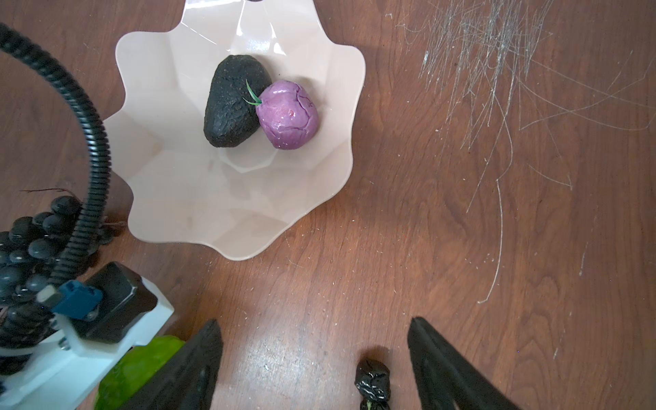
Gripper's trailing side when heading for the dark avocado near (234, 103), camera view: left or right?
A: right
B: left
A
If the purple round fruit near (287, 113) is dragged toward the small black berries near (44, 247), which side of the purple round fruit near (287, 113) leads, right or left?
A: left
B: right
A
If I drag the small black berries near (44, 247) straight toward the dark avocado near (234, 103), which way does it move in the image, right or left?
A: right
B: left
A
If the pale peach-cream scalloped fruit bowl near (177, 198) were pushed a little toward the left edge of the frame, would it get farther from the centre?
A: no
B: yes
B
